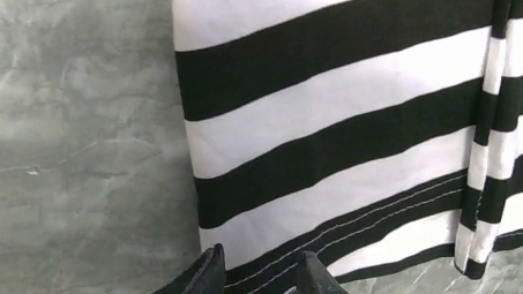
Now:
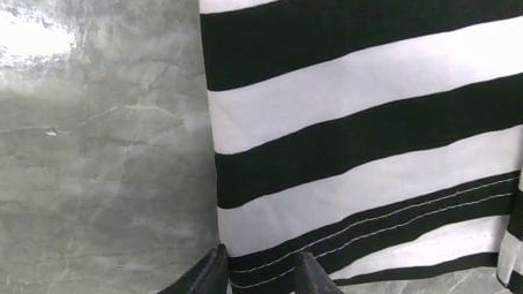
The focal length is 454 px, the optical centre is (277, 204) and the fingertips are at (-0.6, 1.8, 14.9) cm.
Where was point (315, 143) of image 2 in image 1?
[287, 160]
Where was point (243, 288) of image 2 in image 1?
out of view
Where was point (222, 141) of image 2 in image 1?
[201, 166]
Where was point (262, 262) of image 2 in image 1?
[244, 275]
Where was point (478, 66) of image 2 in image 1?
[425, 79]
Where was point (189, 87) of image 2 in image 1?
[166, 117]
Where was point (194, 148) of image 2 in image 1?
[173, 174]
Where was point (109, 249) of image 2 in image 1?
[95, 279]
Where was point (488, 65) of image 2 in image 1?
[433, 78]
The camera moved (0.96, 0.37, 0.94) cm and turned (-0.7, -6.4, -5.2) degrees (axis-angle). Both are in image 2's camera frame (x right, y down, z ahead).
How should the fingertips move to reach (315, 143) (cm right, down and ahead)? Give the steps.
Match in image 1: (287, 160)
Lens distortion: small
With the camera's turn undone = (287, 160) rotated by (0.7, 6.4, 5.2) degrees = (342, 157)
Disparity in x = 342 - 315 = 27 px
Pixels from centre = 342 - 277 = 65 px
Depth = (focal length * move right - pixels from centre * move ahead) / disparity = (454 * 0.96 - 65 * 0.94) / 27 = (435.84 - 61.1) / 27 = 374.74 / 27 = 13.9 cm
Right of the camera = (x - centre x) * depth / focal length = (315 - 277) * 13.9 / 454 = 1.2 cm
Down from the camera = (y - centre y) * depth / focal length = (143 - 204) * 13.9 / 454 = -1.9 cm
From the fingertips = (right, down, depth) - fingertips = (1.2, -1.9, 13.9) - (-0.6, 1.8, 14.9) = (1.8, -3.7, -1.0) cm
Would closing now pinch that exact spot? no
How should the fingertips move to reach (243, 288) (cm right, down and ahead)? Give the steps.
Match in image 1: out of view, so can't triangulate
Depth ≈ 16.0 cm
Right of the camera = (x - centre x) * depth / focal length = (243 - 277) * 16.0 / 454 = -1.2 cm
Down from the camera = (y - centre y) * depth / focal length = (288 - 204) * 16.0 / 454 = 3.0 cm
From the fingertips = (right, down, depth) - fingertips = (-1.2, 3.0, 16.0) - (-0.6, 1.8, 14.9) = (-0.6, 1.2, 1.1) cm
Would closing now pinch that exact spot? maybe
